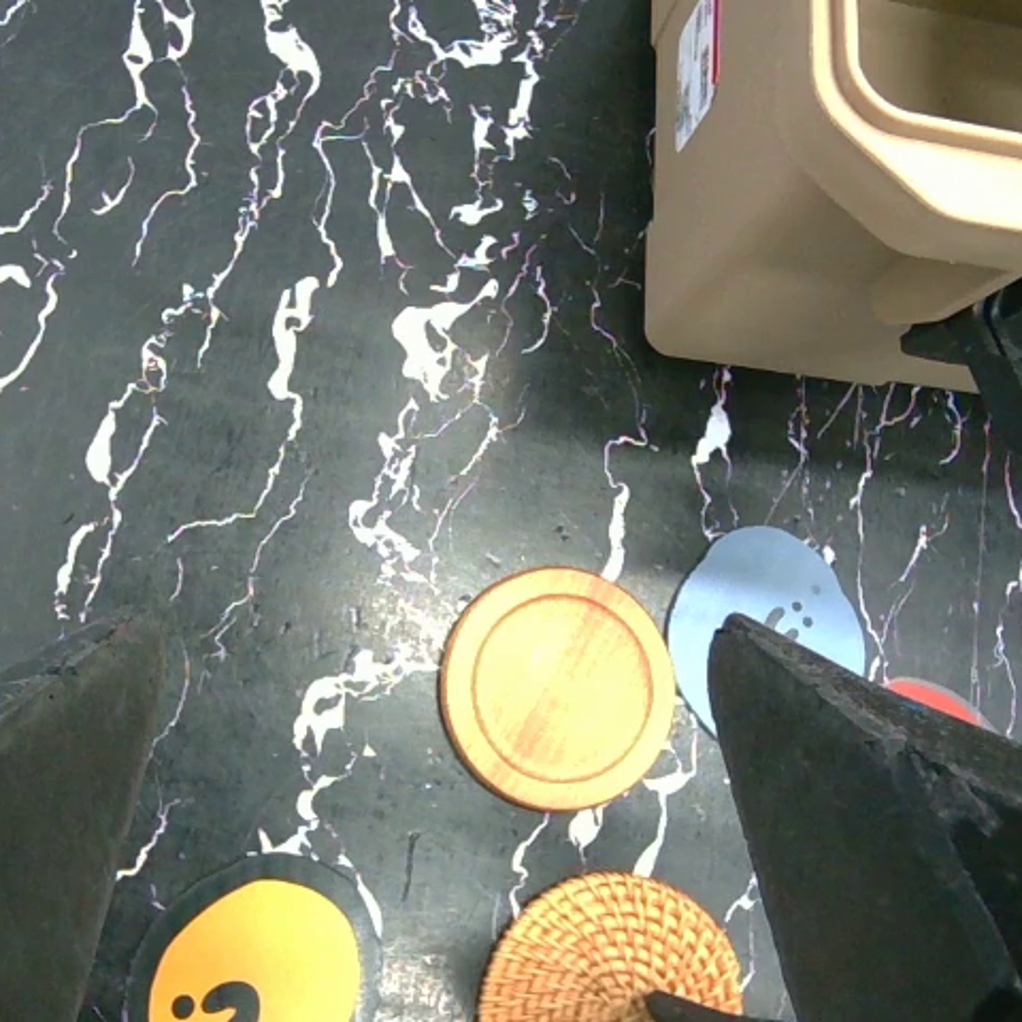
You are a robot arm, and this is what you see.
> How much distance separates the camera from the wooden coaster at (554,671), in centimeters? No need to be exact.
34 cm
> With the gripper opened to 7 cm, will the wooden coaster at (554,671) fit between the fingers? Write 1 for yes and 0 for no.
0
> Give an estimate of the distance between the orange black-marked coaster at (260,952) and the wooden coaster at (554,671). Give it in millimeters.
141 mm
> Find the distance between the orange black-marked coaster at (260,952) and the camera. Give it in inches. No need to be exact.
12 in
